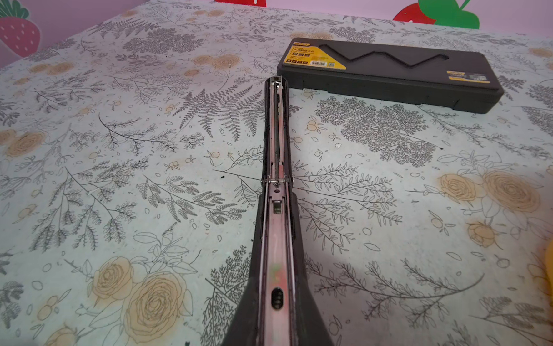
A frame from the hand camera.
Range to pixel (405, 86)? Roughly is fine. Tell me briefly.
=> The distance between the lens and pixel (405, 86) is 0.23 m.
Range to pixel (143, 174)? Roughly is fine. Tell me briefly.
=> The distance between the lens and pixel (143, 174) is 0.21 m.
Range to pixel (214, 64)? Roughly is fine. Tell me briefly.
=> The distance between the lens and pixel (214, 64) is 0.33 m.
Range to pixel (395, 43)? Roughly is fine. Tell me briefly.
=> The distance between the lens and pixel (395, 43) is 0.34 m.
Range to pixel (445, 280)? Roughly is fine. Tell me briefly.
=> The distance between the lens and pixel (445, 280) is 0.14 m.
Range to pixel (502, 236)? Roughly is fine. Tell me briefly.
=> The distance between the lens and pixel (502, 236) is 0.15 m.
